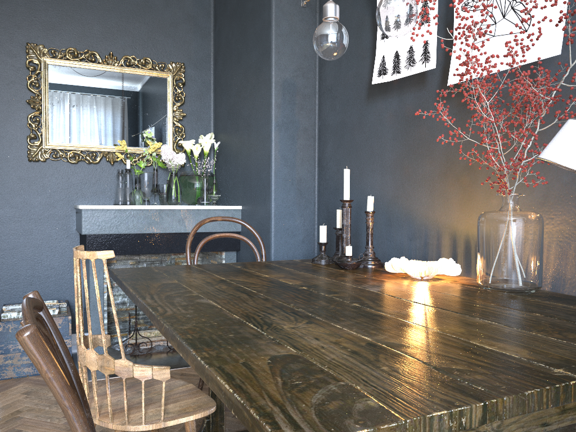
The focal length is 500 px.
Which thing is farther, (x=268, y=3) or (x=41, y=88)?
(x=41, y=88)

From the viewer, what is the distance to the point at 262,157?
9.78ft

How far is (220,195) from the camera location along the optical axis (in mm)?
3706

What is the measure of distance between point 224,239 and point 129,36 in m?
1.62

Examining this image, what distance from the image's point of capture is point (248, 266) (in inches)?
79.9

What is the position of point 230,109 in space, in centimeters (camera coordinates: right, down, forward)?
(-40, -80, 349)

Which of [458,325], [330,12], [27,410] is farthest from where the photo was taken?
[27,410]

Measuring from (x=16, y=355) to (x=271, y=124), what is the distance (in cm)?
193

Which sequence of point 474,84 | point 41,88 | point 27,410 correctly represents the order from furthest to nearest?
1. point 41,88
2. point 27,410
3. point 474,84

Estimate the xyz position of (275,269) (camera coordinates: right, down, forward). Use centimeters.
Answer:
(-5, 18, 196)

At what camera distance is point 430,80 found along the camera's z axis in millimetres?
2116

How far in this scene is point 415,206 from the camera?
2.20 meters

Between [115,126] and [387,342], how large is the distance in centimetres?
308

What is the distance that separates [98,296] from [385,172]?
1.50 m

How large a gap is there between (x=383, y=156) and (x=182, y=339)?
1711 millimetres

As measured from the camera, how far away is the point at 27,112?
329 centimetres

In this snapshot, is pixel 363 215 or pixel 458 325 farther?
pixel 363 215

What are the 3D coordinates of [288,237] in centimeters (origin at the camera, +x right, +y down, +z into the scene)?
(0, 8, 293)

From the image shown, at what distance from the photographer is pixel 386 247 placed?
2.40 meters

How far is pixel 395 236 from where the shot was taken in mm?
2339

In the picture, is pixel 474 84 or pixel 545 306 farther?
pixel 474 84

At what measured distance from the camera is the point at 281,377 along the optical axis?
0.73 metres

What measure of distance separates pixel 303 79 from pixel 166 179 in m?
1.35
